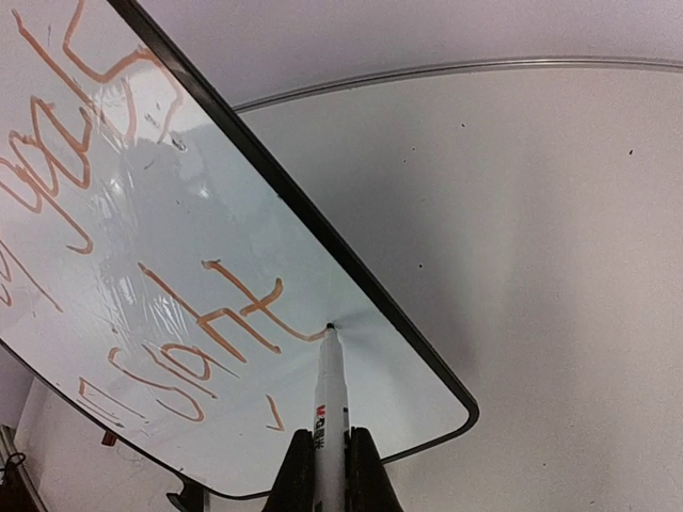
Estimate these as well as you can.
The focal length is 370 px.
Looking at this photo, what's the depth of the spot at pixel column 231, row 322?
0.142 metres
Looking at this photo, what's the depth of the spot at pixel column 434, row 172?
0.328 metres
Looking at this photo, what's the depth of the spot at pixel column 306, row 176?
0.408 metres
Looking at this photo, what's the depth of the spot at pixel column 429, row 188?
0.321 metres
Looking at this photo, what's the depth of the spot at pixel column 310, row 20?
0.441 metres
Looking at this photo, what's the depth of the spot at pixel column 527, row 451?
0.182 metres
